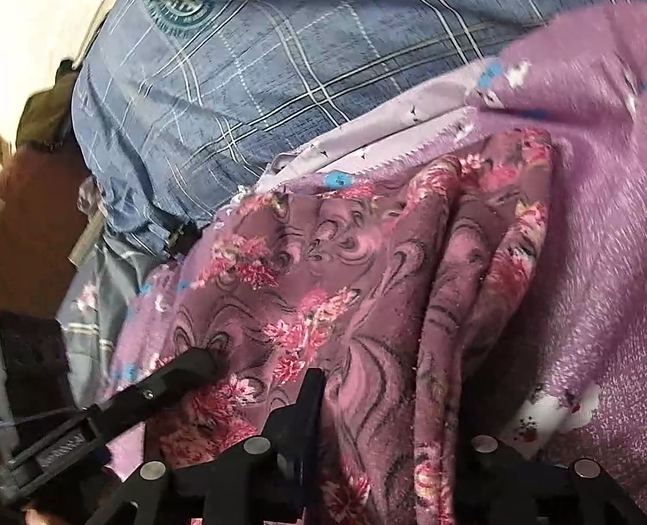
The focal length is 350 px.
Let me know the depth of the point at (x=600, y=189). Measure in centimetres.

Approximately 11.6 centimeters.

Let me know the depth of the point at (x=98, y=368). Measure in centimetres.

Approximately 45.8 centimeters.

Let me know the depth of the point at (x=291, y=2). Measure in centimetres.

Approximately 27.9 centimeters.

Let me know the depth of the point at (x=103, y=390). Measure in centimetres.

Approximately 43.1 centimeters.

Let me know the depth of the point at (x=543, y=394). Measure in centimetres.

Approximately 9.1 centimeters.

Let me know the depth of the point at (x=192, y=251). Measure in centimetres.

Approximately 49.4 centimeters.

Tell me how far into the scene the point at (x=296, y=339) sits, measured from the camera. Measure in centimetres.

16.7 centimeters from the camera.

